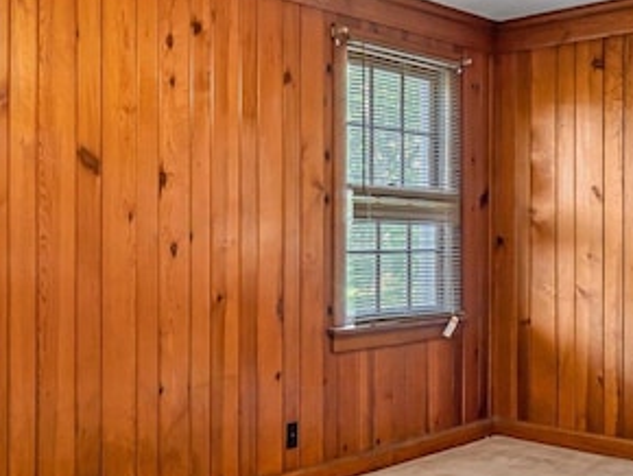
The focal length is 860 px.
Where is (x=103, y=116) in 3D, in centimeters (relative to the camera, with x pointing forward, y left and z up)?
(319, 81, 46)

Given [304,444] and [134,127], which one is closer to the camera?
[134,127]

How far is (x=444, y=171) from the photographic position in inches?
192

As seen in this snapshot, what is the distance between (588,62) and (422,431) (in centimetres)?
223

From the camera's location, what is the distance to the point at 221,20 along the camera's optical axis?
3645mm

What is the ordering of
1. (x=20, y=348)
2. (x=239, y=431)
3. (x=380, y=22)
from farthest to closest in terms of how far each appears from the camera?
(x=380, y=22) > (x=239, y=431) > (x=20, y=348)

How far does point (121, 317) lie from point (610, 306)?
110 inches

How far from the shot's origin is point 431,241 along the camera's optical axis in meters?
4.81

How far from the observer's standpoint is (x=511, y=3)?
4.73m

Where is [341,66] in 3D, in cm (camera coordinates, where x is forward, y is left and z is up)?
(420, -12, 84)

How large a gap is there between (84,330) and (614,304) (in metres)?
2.97

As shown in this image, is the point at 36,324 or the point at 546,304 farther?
the point at 546,304

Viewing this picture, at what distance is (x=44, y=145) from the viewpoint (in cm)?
301

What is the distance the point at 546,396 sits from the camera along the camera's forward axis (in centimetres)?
503

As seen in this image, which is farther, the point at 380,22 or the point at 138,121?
the point at 380,22

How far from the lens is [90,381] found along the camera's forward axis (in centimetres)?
315

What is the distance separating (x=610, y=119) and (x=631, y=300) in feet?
3.22

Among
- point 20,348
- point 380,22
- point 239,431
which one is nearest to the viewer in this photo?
point 20,348

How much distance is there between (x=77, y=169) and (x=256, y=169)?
0.92 meters

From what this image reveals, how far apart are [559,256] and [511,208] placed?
40 cm

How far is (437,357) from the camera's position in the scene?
4824 millimetres

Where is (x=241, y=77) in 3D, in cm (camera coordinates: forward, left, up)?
(373, 33, 70)

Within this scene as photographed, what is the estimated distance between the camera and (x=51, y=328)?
3023mm
